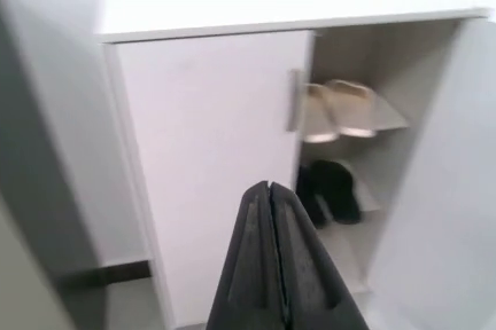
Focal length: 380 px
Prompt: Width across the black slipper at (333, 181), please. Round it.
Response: About 8 cm across.

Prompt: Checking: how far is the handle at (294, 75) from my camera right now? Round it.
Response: The camera is 49 cm from the handle at (294, 75).

